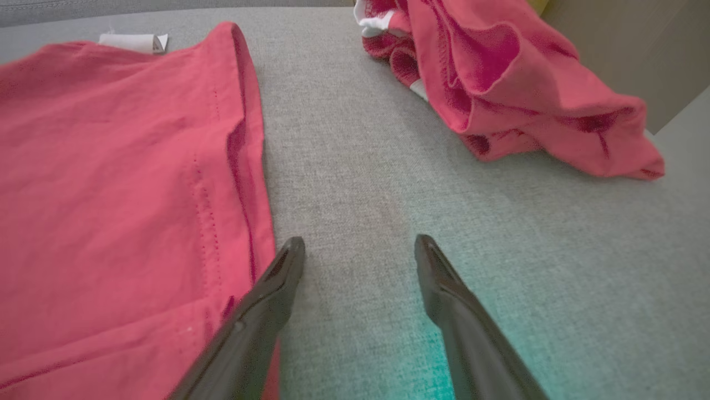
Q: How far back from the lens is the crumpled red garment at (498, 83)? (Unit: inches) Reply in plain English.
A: The range from the camera to the crumpled red garment at (498, 83) is 3.9in.
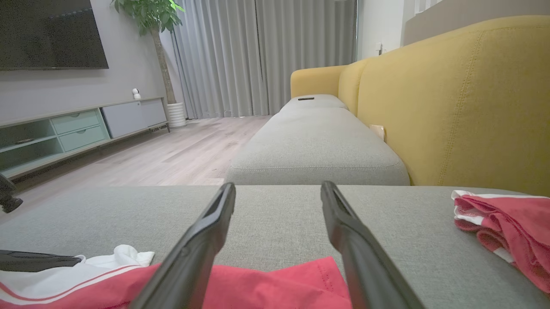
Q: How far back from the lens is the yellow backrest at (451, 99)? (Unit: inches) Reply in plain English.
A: The range from the camera to the yellow backrest at (451, 99) is 18.0in.
